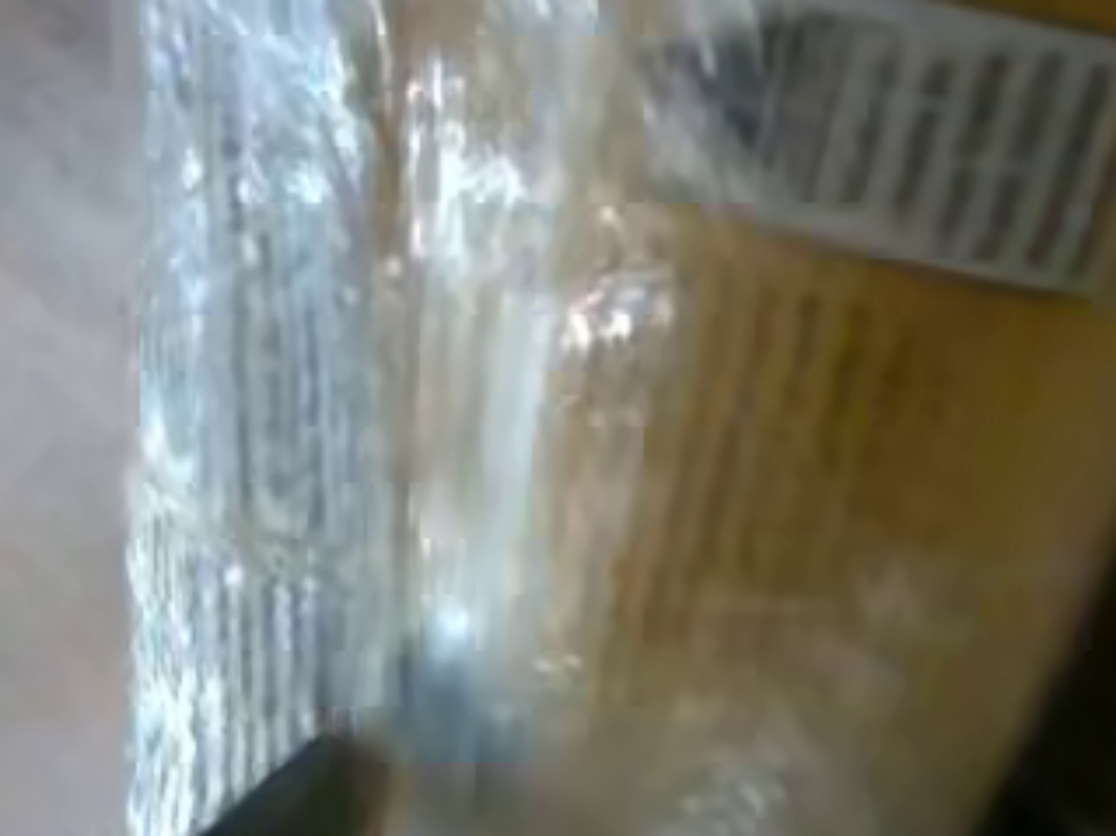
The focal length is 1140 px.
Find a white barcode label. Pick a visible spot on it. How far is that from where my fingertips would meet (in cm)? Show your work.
Where the fingertips would meet: at (631, 797), depth: about 9.5 cm
White barcode label: at (928, 124), depth: about 6.2 cm
Forward = object depth - fingertip depth = 6.2 - 9.5 = -3.3 cm
Right of the fingertips: about 1.6 cm
Down from the fingertips: about -4.9 cm
Distance = sqrt(forward^2 + right^2 + down^2) = sqrt((-3.3)^2 + 1.6^2 + (-4.9)^2) = 6.1 cm
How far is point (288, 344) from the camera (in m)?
0.117
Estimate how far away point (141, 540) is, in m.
0.157
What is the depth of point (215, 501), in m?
0.136
